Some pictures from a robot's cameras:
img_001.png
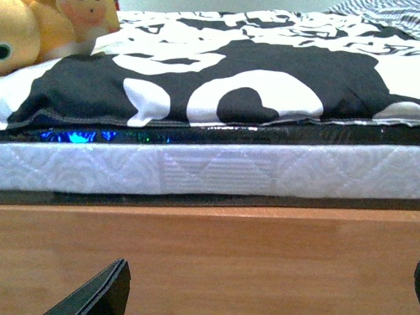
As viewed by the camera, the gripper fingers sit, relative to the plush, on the right.
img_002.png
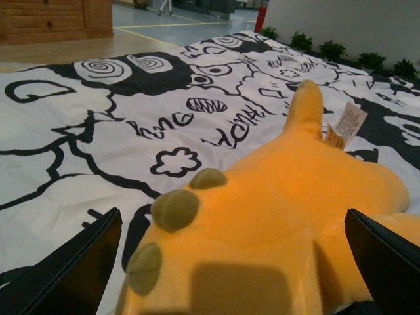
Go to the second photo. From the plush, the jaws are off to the left as seen in the photo.
